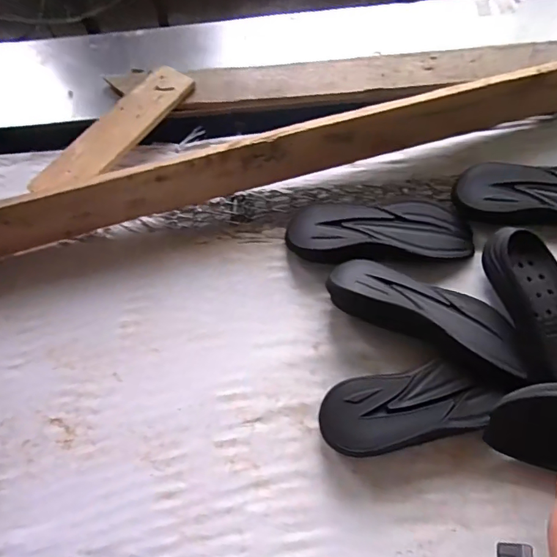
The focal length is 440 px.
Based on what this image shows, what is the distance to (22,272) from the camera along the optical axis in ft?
2.32

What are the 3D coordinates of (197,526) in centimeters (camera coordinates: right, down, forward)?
(-10.2, 30.9, 55.1)

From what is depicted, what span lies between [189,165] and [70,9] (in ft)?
1.64

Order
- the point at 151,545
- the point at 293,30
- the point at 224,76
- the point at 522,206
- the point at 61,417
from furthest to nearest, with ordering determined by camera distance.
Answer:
the point at 293,30, the point at 224,76, the point at 522,206, the point at 61,417, the point at 151,545

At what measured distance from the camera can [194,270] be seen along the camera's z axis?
706mm

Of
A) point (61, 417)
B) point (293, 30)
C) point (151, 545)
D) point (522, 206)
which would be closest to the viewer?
point (151, 545)

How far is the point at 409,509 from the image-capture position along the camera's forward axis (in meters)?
0.56

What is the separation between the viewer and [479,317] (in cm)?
62.7

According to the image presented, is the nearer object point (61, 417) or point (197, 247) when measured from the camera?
point (61, 417)

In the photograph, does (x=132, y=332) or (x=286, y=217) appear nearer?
(x=132, y=332)

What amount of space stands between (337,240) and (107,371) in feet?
1.30

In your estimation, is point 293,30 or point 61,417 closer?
point 61,417

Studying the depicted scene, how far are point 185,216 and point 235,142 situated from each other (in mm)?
160

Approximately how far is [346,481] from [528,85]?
2.155ft

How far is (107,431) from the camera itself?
608mm

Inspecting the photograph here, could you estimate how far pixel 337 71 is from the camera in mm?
789

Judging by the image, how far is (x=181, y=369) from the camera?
64.7 centimetres

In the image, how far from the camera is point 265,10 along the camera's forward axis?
5.744ft

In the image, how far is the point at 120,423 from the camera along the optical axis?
612mm

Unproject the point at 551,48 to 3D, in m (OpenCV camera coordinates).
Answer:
(0.489, -0.413, 0.798)

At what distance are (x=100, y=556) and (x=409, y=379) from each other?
0.44 metres

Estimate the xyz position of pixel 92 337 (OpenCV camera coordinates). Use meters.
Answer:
(-0.289, 0.091, 0.677)

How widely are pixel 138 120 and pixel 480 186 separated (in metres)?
0.57
